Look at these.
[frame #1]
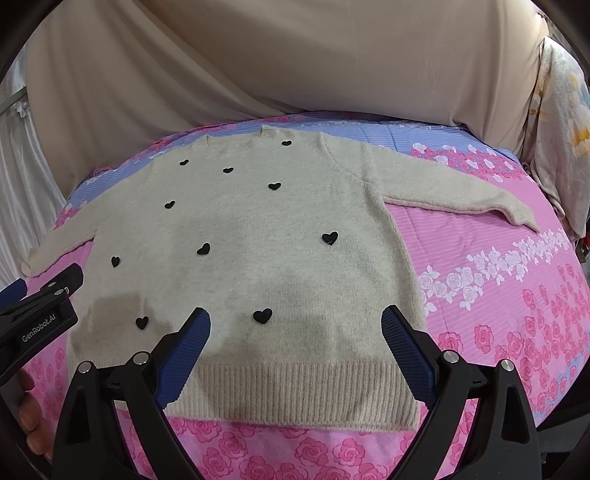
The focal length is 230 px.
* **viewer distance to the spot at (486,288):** 24 cm
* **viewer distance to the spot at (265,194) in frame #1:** 35 cm
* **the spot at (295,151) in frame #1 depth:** 42 cm
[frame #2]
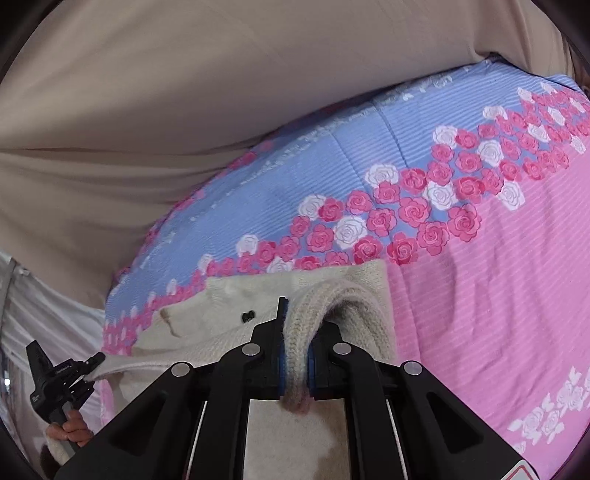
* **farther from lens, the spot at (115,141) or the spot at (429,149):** the spot at (115,141)
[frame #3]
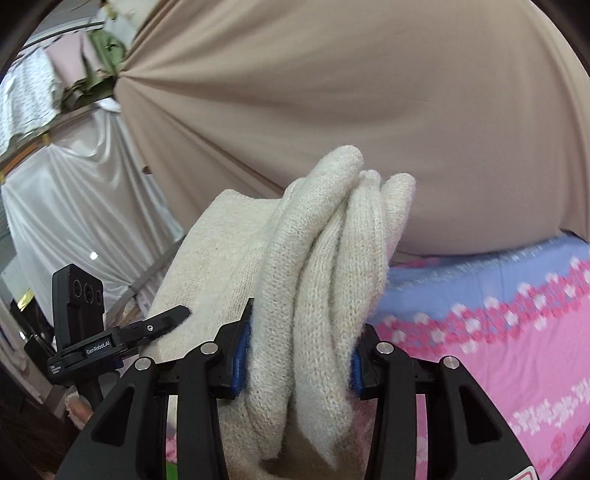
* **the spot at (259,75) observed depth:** 39 cm
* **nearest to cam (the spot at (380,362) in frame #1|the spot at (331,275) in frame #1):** the spot at (380,362) in frame #1
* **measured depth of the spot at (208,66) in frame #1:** 40 cm
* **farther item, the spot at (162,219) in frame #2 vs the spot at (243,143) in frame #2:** the spot at (162,219) in frame #2
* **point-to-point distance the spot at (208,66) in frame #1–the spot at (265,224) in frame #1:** 46 cm
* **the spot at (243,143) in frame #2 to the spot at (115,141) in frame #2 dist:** 26 cm
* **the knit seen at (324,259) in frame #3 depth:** 10 cm
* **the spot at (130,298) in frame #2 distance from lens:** 48 cm
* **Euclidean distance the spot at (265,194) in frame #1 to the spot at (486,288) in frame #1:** 36 cm
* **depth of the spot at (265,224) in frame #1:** 31 cm
